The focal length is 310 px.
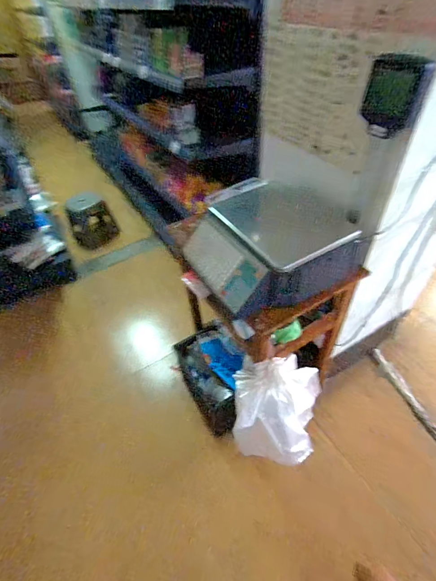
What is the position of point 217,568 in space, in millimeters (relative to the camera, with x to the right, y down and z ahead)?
(-1, 1010, 1116)

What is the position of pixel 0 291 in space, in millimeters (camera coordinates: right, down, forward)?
(-1406, 7, 1985)

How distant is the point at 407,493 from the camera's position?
4.146 feet

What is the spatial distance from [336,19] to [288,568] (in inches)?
65.63

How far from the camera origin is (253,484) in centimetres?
125.4

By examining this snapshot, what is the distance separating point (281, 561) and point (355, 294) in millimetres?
1029

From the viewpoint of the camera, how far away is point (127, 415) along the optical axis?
67.39 inches

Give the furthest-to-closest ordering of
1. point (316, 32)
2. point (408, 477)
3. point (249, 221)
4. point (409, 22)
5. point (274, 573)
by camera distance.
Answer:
point (408, 477) → point (274, 573) → point (249, 221) → point (316, 32) → point (409, 22)

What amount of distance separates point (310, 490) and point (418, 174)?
47.18 inches

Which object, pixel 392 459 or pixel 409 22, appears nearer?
pixel 409 22

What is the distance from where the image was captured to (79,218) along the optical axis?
7.735 feet

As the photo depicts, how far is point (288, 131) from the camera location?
2.875 feet

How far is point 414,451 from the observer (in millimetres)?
1313

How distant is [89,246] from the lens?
2405 mm

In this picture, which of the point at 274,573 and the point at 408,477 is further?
the point at 408,477

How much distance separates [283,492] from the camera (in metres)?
1.25

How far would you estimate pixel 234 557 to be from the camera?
114.8cm

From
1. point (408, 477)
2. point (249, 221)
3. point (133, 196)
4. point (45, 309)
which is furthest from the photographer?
point (133, 196)

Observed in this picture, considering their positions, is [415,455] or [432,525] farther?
[415,455]

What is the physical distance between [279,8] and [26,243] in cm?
204.8

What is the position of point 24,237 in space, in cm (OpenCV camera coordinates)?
(-131.2, -35.8, 209.0)

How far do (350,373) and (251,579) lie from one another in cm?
92.6

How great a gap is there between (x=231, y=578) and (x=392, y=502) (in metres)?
0.71
